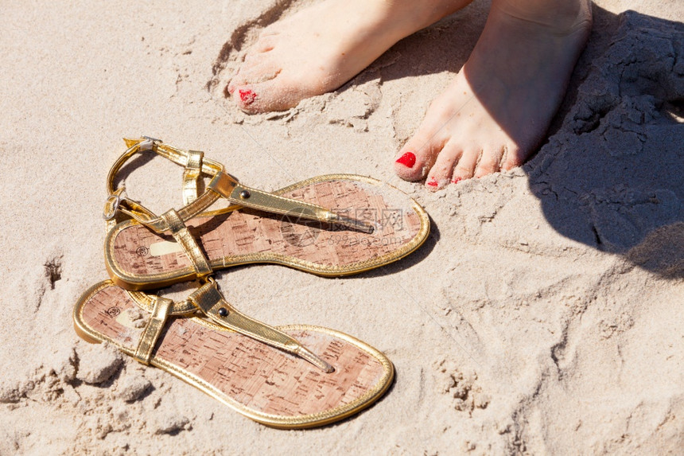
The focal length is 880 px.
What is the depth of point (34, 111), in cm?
74.6
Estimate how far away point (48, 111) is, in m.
0.746
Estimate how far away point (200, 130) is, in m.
0.735
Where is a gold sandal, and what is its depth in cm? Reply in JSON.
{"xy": [255, 225], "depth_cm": 67.6}
